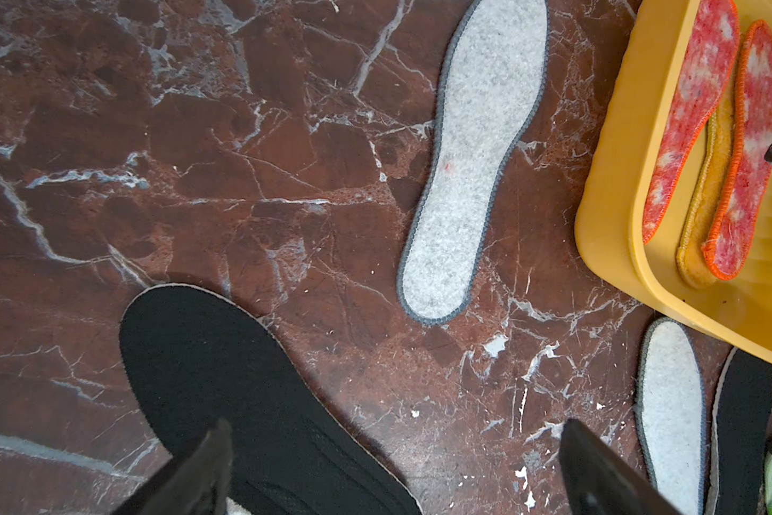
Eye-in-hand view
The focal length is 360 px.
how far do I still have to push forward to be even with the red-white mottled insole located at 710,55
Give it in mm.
290 mm
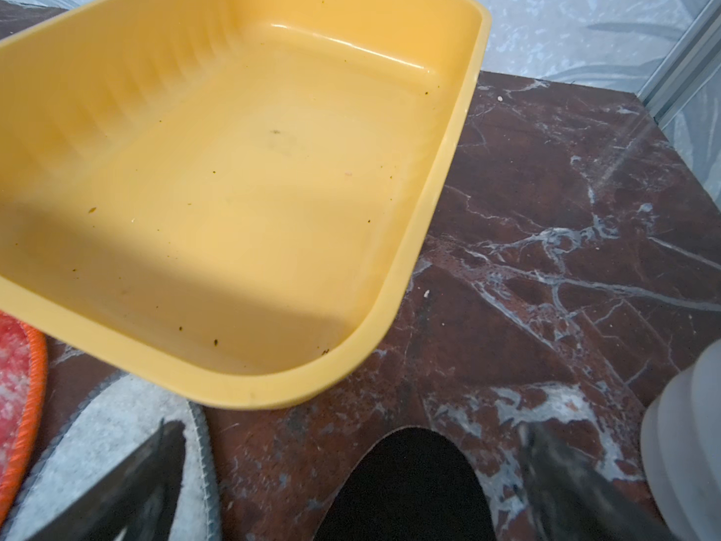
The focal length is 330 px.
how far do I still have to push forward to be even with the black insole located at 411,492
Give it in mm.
19 mm
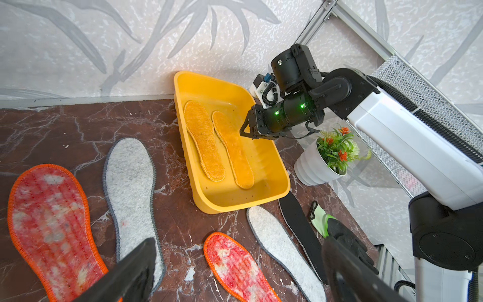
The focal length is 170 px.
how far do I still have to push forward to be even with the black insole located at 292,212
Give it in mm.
284 mm
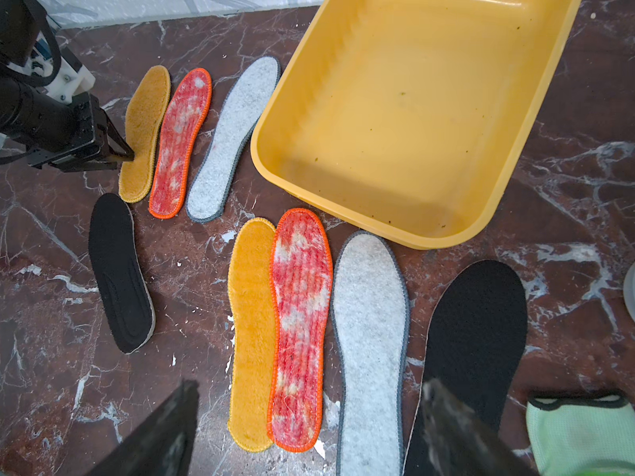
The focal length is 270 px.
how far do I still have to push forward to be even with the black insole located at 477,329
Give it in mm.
134 mm
